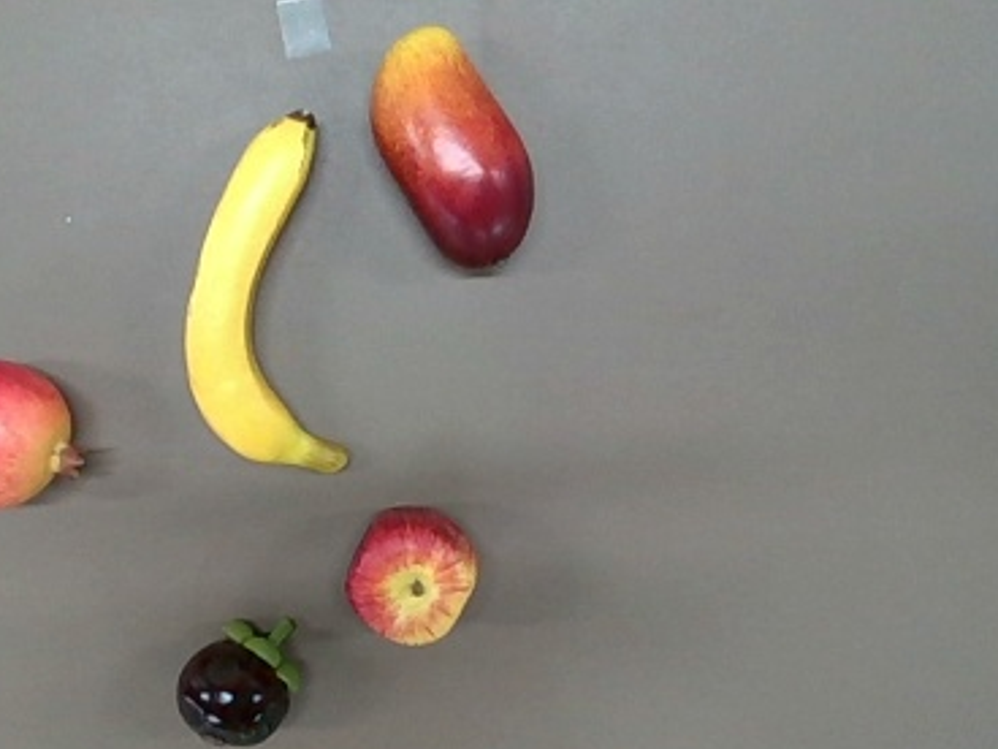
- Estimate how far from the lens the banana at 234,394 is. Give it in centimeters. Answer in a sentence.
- In this image, the depth of the banana at 234,394 is roughly 54.9cm.
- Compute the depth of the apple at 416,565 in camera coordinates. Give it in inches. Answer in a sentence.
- The apple at 416,565 lies at roughly 20.9in from the camera.
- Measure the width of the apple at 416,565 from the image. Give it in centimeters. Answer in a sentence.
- The apple at 416,565 is roughly 6.1cm across.
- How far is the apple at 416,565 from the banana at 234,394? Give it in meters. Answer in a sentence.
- Going straight from the apple at 416,565 to the banana at 234,394 covers 0.129m.
